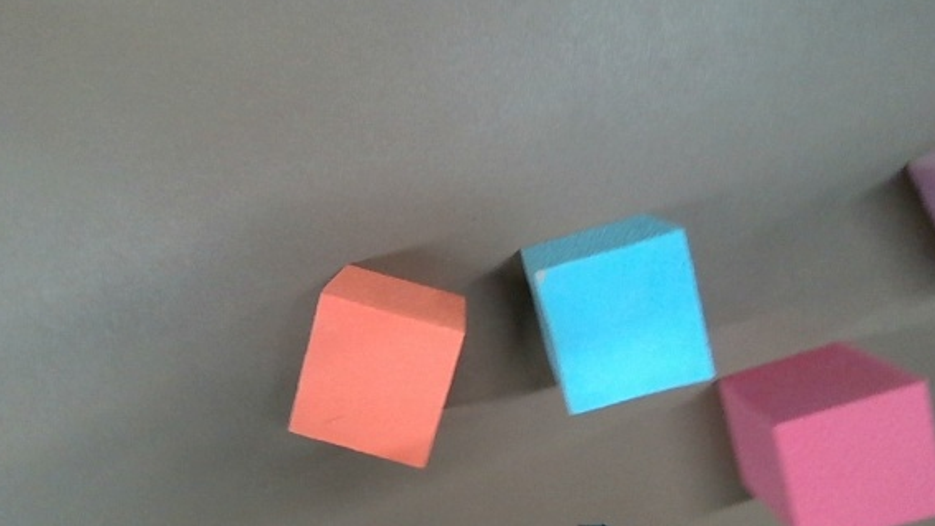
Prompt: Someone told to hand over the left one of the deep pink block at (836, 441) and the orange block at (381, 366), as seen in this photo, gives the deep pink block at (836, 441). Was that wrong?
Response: yes

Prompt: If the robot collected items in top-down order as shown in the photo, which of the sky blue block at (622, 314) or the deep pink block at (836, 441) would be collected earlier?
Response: the sky blue block

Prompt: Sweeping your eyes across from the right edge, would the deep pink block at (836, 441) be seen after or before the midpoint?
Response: before

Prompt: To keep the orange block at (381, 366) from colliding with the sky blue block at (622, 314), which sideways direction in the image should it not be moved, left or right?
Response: right

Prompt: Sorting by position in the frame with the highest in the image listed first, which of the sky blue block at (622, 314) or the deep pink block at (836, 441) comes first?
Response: the sky blue block

